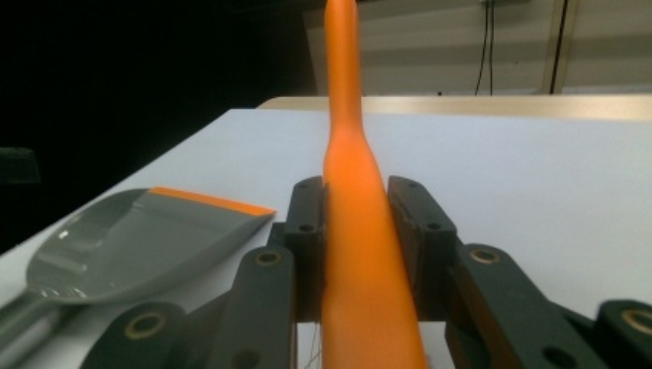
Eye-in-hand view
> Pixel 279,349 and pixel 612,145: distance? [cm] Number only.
33.2
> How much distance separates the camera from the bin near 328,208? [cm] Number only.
no bin in view
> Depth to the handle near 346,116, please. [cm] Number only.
12.0
